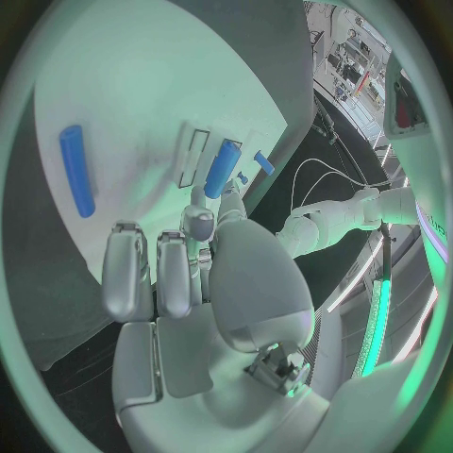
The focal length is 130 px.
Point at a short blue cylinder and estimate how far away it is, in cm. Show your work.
Location: (222, 167)
Endpoints: (211, 165), (230, 174)
Span in pixels = √((230 - 211)² + (174 - 165)²) = 21 px
Physical span ≈ 2.4 cm
Distance = focal length · physical span / span in pixels = 130 · 2.4 / 21 = 14.9 cm
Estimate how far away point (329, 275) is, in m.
0.82
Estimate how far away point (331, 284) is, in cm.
82.2
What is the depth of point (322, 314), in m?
1.45
